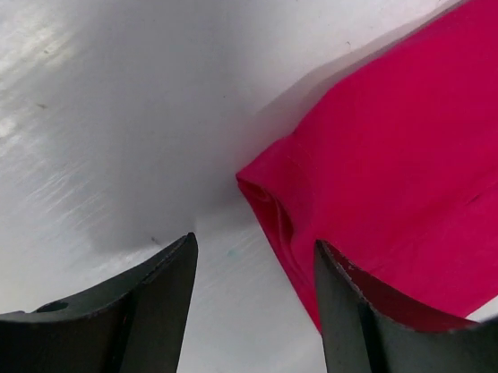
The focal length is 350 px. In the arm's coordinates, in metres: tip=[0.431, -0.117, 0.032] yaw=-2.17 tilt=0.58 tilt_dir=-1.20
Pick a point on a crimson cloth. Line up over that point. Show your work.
Crimson cloth: pixel (419, 166)
Where the gripper would land: (242, 227)
Gap right in the picture: about 0.096 m
Gap up in the picture: about 0.021 m
Picture right, in the arm's axes = (cos(yaw), sin(yaw)) = (cos(-2.17), sin(-2.17)) = (-0.564, -0.826)
Picture up, in the arm's axes = (-sin(yaw), cos(yaw)) = (0.826, -0.564)
Move = gap right * picture right + gap up * picture up = 0.096 * (-0.564, -0.826) + 0.021 * (0.826, -0.564) = (-0.037, -0.091) m
New position = tip + move = (0.431, -0.117) + (-0.037, -0.091) = (0.394, -0.208) m
Distance to move = sqrt((-0.037)^2 + (-0.091)^2) = 0.098 m
Lined up before moving (within 0.02 m)? 0.098 >= 0.02, so no
